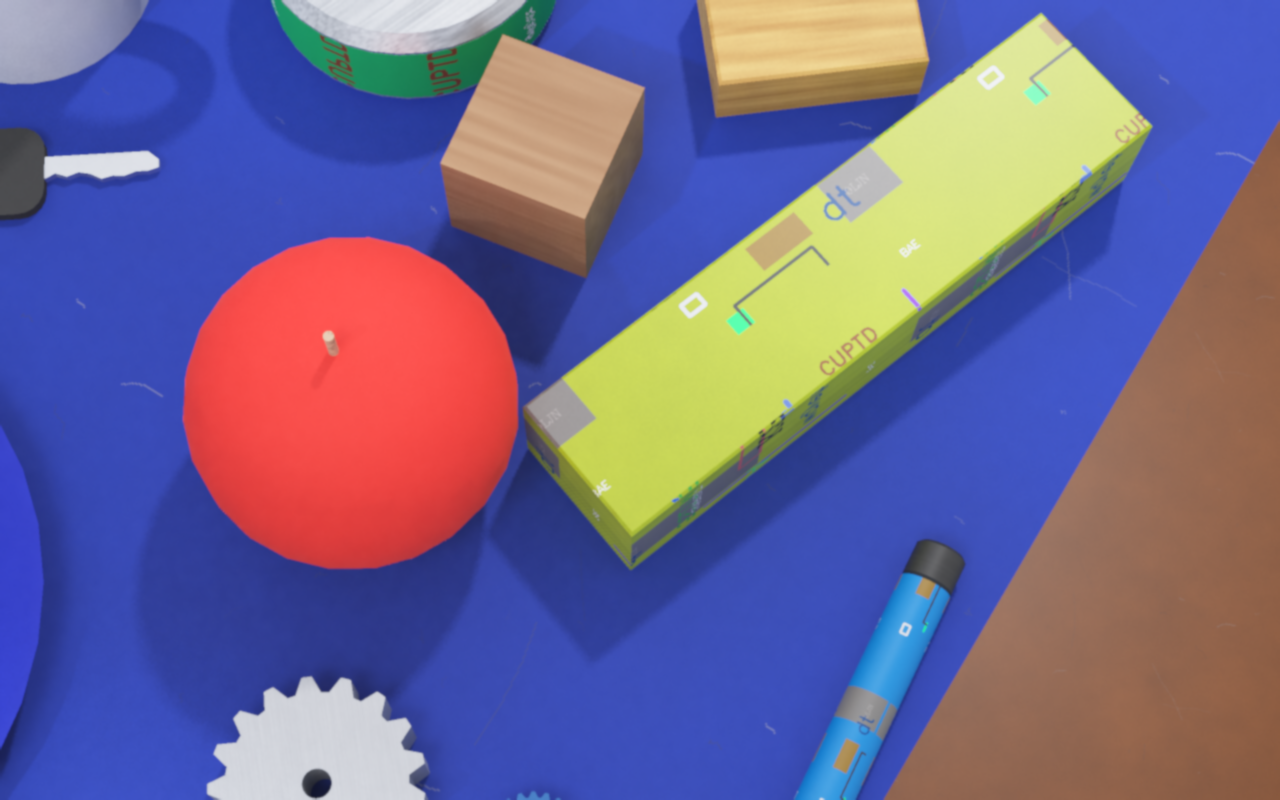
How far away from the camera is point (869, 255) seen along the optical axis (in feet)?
1.831

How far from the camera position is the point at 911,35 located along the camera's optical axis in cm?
59.5

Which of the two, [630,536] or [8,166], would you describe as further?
[8,166]

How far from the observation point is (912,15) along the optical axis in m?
0.597

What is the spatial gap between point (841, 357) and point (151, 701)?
19.9cm

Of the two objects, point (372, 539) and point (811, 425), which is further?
point (811, 425)

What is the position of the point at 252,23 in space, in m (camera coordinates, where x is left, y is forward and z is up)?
(0.112, 0.618, 0.109)

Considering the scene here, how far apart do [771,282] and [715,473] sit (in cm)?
5.3

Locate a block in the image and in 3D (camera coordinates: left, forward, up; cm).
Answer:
[544, 155], at (2.5, 56.0, 6.4)

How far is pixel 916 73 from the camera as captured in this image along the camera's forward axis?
60.0cm

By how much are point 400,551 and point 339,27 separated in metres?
0.150

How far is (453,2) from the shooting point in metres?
0.581

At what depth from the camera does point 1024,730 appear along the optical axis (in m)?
1.268

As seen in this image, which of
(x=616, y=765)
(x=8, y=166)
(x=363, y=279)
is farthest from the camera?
(x=8, y=166)

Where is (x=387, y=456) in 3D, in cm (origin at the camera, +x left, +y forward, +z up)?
(5.9, 50.3, -1.3)

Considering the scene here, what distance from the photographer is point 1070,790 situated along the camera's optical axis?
1.257 metres

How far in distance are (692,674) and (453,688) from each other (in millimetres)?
62

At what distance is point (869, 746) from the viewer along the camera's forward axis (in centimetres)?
54.0
